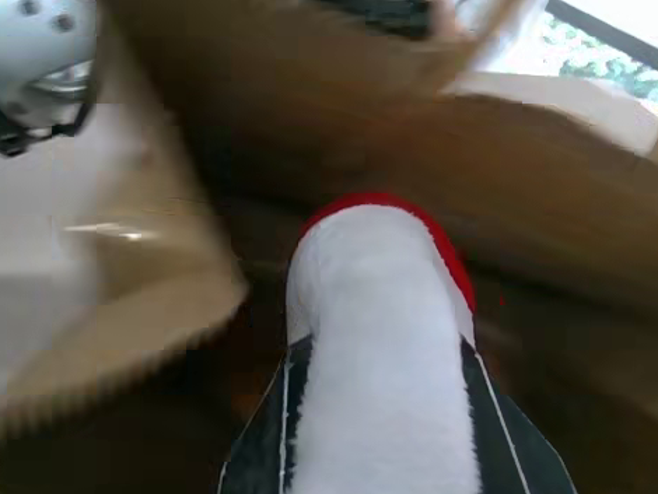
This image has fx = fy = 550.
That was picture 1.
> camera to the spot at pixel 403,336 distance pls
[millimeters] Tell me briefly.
64 mm.
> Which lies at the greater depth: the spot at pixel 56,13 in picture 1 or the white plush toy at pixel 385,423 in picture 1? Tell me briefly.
The farther one is the spot at pixel 56,13 in picture 1.
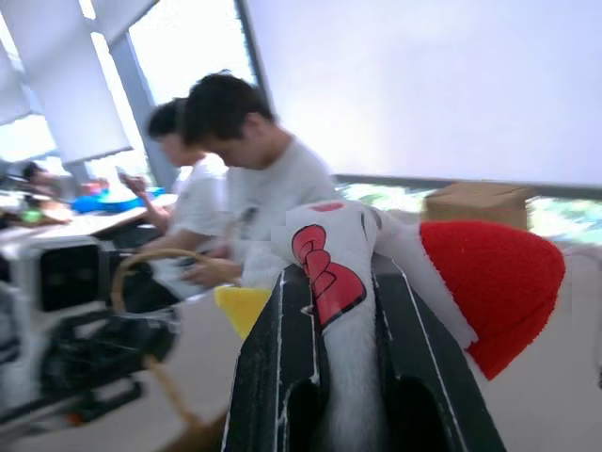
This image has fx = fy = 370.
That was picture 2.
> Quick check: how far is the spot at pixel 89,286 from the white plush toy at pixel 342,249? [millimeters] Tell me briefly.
Best guess: 210 mm.
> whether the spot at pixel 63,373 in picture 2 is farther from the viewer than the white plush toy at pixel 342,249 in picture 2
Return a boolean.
true
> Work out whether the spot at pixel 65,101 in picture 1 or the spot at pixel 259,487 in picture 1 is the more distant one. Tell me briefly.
The spot at pixel 65,101 in picture 1 is further.
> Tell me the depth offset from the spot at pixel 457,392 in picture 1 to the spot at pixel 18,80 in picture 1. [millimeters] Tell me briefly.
The spot at pixel 18,80 in picture 1 is farther by 137 mm.
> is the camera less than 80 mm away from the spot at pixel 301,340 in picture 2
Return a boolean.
true
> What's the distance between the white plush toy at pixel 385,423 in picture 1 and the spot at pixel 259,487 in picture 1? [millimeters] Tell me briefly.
Looks like 16 mm.
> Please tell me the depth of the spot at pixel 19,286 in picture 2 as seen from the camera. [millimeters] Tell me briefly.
The spot at pixel 19,286 in picture 2 sits about 224 mm away.
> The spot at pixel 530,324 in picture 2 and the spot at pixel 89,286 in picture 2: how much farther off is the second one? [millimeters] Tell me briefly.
Close to 137 mm.
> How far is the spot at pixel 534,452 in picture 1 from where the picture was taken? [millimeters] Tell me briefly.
Approximately 63 mm.
